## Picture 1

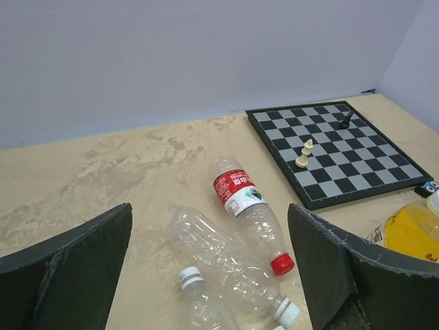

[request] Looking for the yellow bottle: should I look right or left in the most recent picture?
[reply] right
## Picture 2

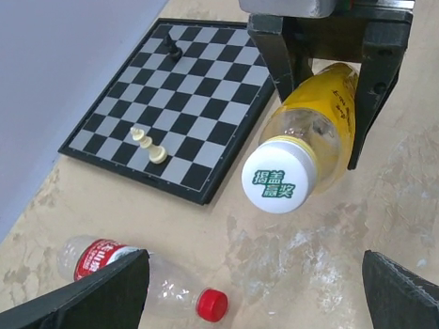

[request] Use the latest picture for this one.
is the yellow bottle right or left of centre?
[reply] right
